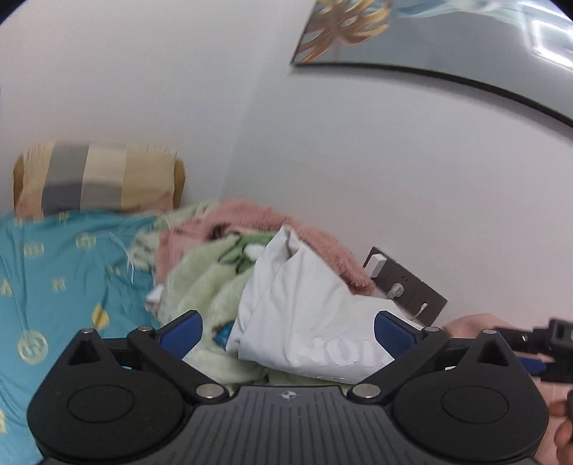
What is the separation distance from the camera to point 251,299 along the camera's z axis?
1.084ft

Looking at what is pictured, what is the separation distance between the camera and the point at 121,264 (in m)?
0.65

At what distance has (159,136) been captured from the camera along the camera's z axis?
3.689ft

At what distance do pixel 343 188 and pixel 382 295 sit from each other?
357mm

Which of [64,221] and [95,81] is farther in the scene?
[95,81]

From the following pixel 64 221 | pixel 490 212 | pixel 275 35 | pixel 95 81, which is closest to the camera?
pixel 490 212

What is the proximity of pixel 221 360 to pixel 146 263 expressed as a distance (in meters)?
0.51

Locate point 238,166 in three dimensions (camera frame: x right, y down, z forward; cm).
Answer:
(-27.3, -43.8, 135.5)

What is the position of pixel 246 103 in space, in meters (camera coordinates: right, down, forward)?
(-0.234, -0.801, 1.293)

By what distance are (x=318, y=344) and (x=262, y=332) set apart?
0.216 ft

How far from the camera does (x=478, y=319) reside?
0.39 metres

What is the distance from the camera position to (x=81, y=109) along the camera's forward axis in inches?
32.09

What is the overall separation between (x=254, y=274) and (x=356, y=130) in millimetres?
644

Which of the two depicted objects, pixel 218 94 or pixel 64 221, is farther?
pixel 218 94

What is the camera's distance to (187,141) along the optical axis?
1.23 metres

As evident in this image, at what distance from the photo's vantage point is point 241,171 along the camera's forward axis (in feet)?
4.36

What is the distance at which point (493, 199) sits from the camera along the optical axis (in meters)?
0.47

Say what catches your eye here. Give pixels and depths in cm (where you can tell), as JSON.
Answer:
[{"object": "teal sheet", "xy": [53, 286]}, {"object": "green fleece blanket", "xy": [211, 282], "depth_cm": 45.4}, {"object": "fuzzy pink blanket", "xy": [250, 214], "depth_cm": 60.2}, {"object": "folded white garment", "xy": [304, 318], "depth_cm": 32.8}, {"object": "checked pillow", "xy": [96, 175], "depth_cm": 82.5}]
